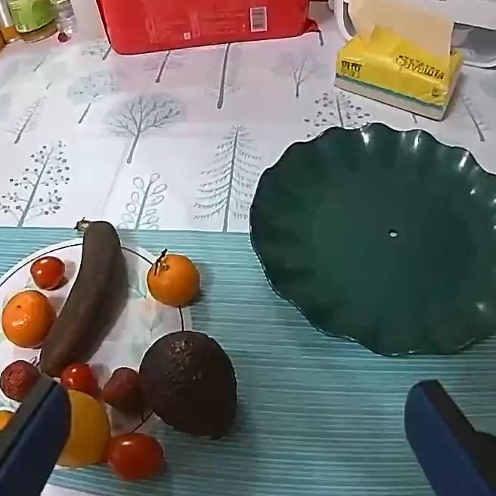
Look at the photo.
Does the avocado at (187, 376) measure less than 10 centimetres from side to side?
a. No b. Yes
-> b
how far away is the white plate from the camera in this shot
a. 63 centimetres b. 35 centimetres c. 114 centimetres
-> b
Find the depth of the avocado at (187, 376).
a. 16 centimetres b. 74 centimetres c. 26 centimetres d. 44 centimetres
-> c
